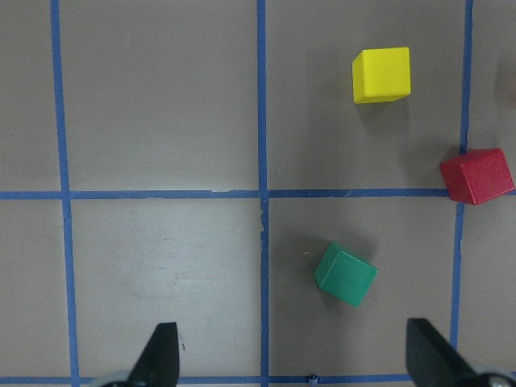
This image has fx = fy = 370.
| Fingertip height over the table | 29.8cm. |
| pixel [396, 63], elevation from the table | 4.9cm. |
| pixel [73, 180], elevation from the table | 0.0cm. |
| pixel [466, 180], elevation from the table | 4.9cm. |
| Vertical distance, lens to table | 45.1cm. |
